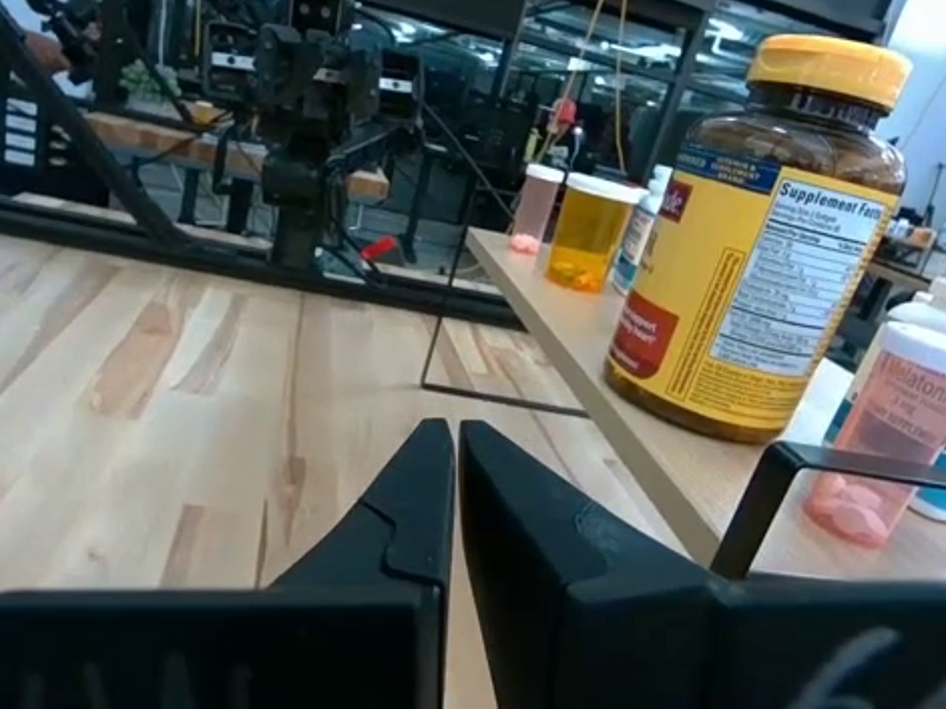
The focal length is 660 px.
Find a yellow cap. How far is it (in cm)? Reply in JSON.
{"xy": [858, 69], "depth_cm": 20.2}
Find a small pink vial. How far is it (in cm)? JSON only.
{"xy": [928, 374], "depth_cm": 17.8}
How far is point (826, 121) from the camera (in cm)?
21.1
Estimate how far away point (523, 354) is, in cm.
72.4
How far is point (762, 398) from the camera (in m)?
0.23
